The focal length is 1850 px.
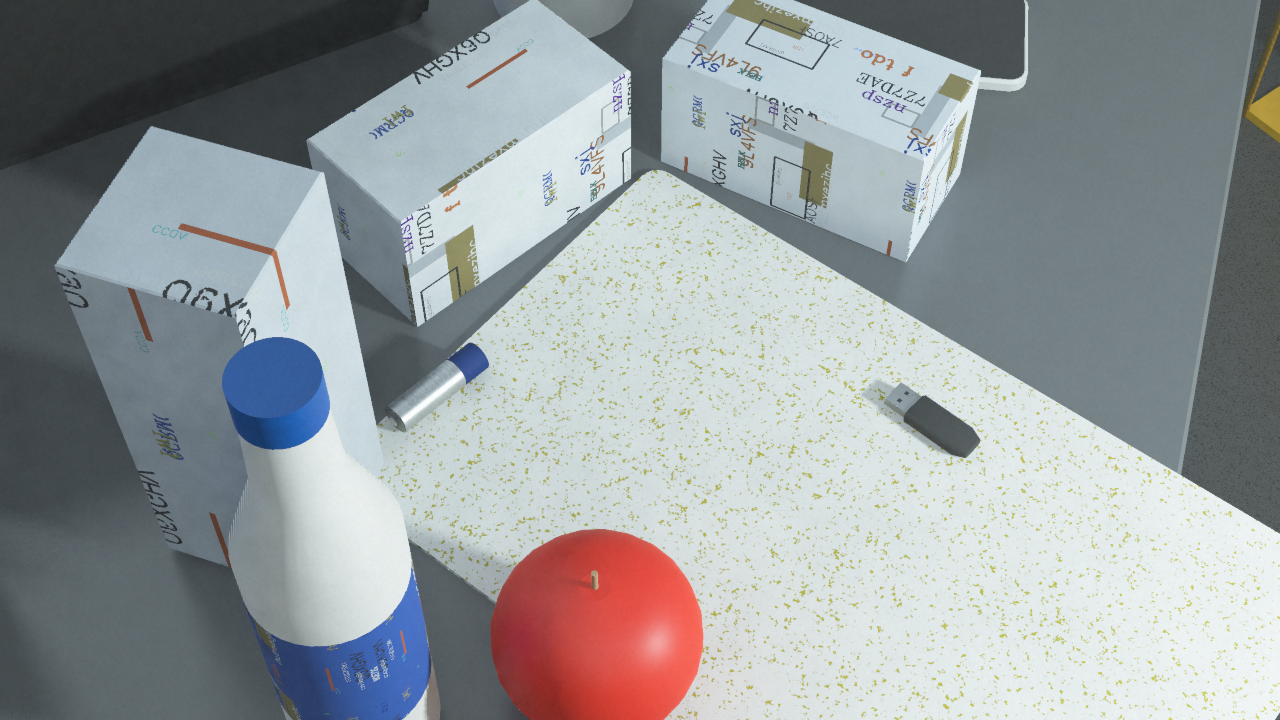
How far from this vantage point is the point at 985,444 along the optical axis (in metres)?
0.813

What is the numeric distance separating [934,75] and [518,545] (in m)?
0.289

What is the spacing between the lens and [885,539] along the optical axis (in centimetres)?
78.4

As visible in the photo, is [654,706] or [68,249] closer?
[68,249]

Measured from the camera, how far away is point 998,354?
0.845 metres

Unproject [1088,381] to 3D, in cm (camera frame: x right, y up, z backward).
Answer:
(20.3, -1.0, -83.6)

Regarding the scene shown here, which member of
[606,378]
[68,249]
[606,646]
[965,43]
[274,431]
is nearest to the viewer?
[274,431]

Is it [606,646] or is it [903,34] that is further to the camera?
[903,34]

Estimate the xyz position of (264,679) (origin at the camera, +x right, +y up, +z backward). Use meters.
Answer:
(-0.152, -0.130, -0.749)

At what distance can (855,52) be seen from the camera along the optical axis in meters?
0.858

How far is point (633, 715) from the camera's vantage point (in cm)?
68.7

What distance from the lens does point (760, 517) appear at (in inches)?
31.14

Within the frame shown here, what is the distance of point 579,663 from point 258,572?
131 mm

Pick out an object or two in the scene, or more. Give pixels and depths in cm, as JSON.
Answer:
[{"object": "battery", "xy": [437, 387], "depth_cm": 81.5}, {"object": "box", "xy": [817, 118], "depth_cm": 83.4}]

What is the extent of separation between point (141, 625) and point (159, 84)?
0.286m

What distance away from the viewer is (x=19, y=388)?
0.834 meters

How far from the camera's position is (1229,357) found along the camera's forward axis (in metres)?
1.829

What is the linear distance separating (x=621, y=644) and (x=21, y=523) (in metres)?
0.286
